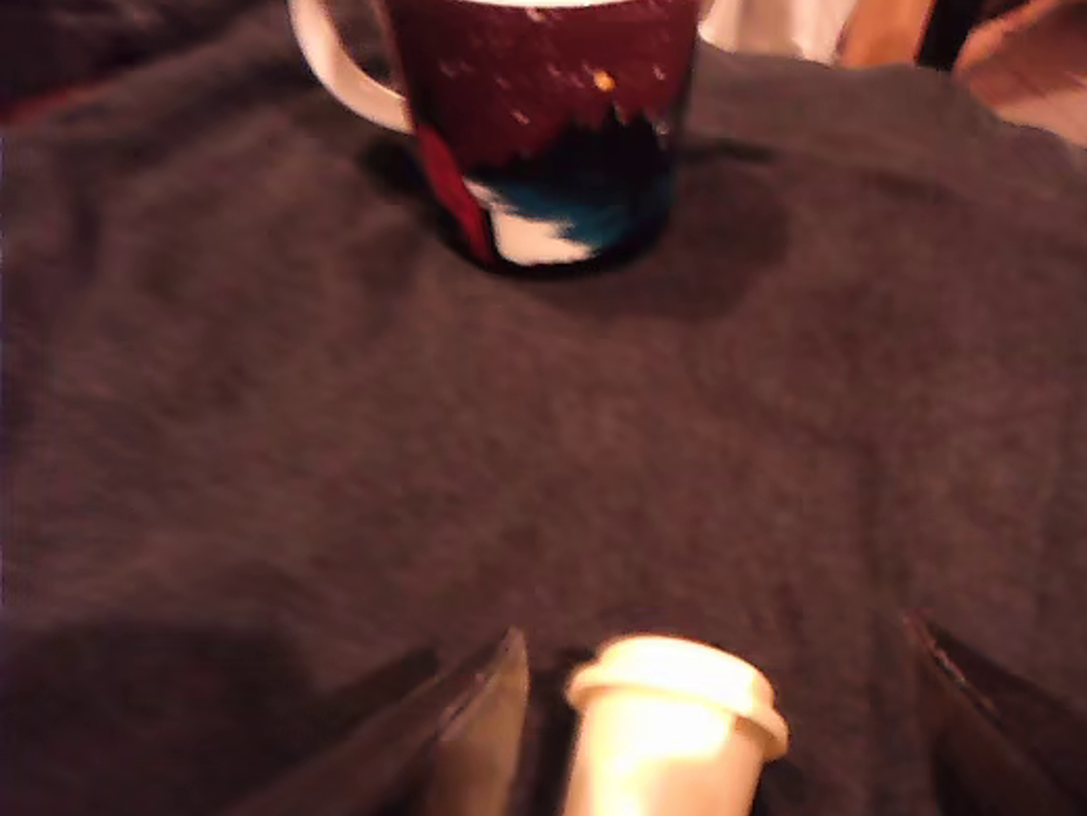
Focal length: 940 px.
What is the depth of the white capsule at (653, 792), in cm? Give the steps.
Real size ~ 2.9 cm
Endpoints: (566, 784), (752, 802)
Apparent size = sqrt((752 - 566)**2 + (802 - 784)**2) = 187 px
Distance = focal length * real size / apparent size = 940 * 2.9 / 187 = 14.6 cm
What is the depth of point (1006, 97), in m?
1.927
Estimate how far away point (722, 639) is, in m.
0.185
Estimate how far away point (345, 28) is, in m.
0.322
